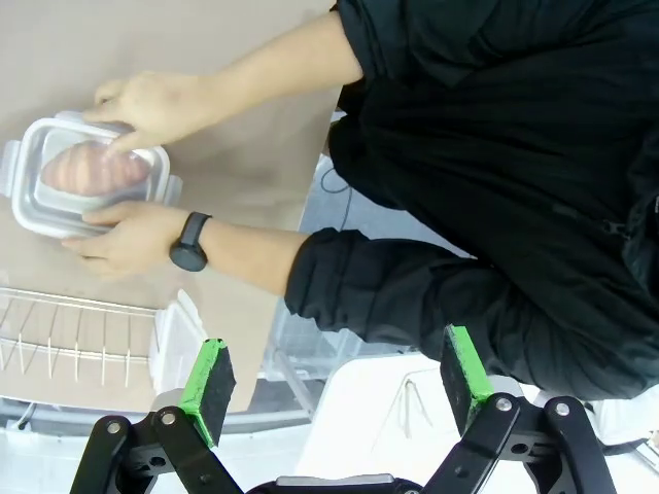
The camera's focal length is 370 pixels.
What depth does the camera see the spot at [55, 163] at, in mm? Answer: 356
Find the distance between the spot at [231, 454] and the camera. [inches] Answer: 65.2
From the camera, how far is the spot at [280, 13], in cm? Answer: 44.0
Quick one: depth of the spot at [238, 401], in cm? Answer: 65.3
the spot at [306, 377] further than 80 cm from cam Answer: Yes.
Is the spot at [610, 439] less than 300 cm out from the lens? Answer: Yes.
